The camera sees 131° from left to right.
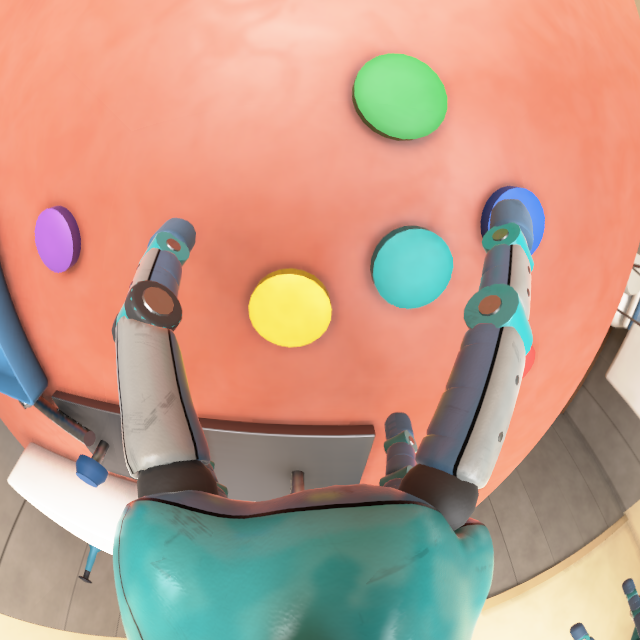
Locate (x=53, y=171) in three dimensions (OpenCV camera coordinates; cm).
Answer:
(-16.7, -9.3, 9.9)

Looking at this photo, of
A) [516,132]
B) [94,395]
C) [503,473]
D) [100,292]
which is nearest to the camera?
[516,132]

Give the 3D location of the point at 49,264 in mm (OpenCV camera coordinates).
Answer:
(-179, -37, 120)

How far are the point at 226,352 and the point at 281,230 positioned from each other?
8.4cm

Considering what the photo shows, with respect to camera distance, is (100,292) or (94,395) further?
(94,395)

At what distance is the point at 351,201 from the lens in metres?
0.125

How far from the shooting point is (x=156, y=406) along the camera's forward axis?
43 millimetres

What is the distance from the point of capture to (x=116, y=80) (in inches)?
3.15

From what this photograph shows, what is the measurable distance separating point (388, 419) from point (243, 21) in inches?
8.87

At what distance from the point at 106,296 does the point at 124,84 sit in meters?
0.130

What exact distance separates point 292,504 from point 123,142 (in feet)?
0.555

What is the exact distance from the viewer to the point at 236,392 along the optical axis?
0.186 m

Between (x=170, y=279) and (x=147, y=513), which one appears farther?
(x=170, y=279)

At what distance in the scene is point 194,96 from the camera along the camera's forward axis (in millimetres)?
94

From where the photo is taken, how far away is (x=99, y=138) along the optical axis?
9.6 centimetres

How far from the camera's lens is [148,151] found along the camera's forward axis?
105 mm

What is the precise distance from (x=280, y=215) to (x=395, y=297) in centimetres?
7.1

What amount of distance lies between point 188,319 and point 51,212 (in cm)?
11.8

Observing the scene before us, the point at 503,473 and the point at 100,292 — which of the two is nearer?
the point at 100,292

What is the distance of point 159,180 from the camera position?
11.4 cm

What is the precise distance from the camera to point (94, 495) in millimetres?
240

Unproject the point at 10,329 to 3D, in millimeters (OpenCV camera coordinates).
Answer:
(-273, 8, 136)

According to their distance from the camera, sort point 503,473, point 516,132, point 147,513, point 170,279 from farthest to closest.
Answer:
point 503,473 → point 516,132 → point 170,279 → point 147,513
